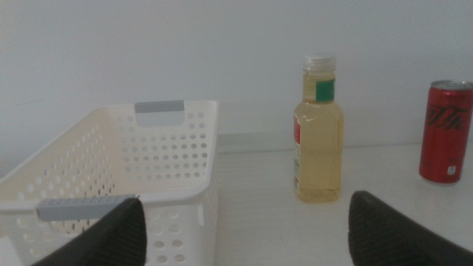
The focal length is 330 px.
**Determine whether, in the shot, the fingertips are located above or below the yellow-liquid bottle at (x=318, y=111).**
below

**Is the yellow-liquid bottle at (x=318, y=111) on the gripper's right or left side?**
right

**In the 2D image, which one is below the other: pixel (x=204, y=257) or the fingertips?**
pixel (x=204, y=257)

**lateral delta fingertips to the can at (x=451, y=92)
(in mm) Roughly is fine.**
279 millimeters right

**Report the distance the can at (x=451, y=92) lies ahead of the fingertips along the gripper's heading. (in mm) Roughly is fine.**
327 millimeters

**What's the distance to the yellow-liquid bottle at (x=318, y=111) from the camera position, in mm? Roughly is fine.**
424 millimeters

